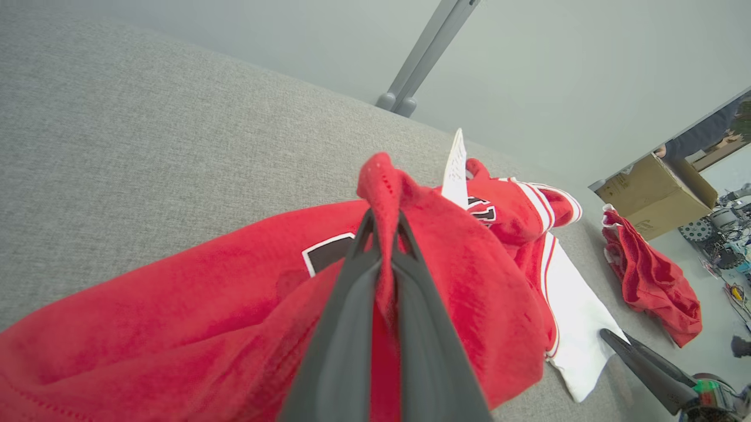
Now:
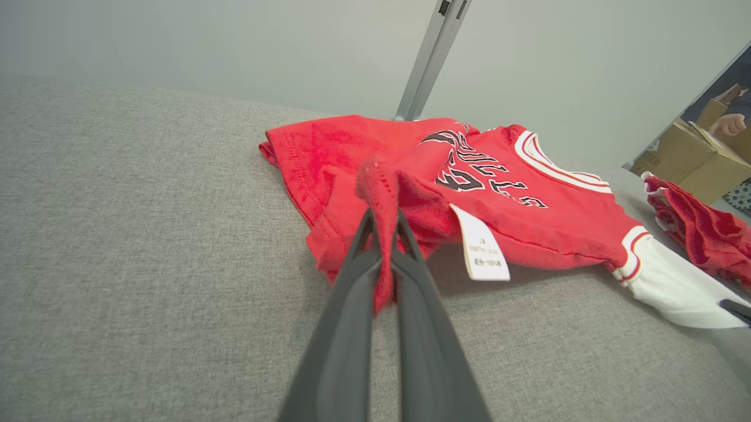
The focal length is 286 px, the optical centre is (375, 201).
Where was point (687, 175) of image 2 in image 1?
[650, 203]
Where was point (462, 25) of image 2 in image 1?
[473, 11]
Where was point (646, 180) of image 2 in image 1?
[606, 213]
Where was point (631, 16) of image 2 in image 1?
[641, 40]
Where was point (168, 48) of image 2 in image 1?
out of view
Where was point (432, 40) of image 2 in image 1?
[440, 21]
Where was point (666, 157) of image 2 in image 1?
[635, 182]
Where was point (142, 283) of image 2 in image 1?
[78, 261]
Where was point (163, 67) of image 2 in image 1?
out of view
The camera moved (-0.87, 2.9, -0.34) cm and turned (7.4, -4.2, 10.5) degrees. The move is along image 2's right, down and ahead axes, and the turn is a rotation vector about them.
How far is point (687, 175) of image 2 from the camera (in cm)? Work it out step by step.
Match in image 1: (650, 203)
Lens distortion: too large to triangulate
Depth ≈ 79.5 cm
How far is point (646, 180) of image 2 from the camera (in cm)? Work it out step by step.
Match in image 1: (606, 213)
Lens distortion: too large to triangulate
Depth ≈ 35.3 cm
